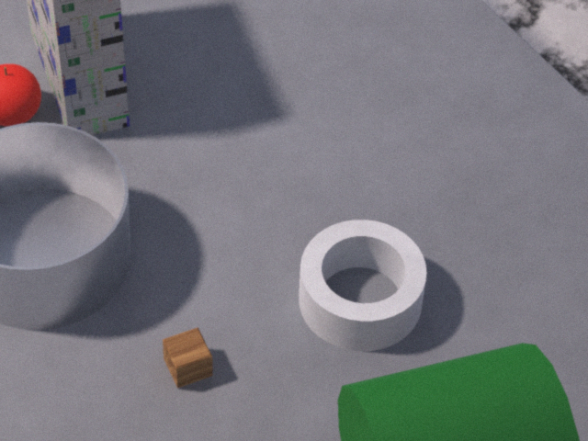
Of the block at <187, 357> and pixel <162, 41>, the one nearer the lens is the block at <187, 357>.
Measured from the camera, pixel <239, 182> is 1.6 meters away.
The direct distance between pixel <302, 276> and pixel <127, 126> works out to 0.3 meters.
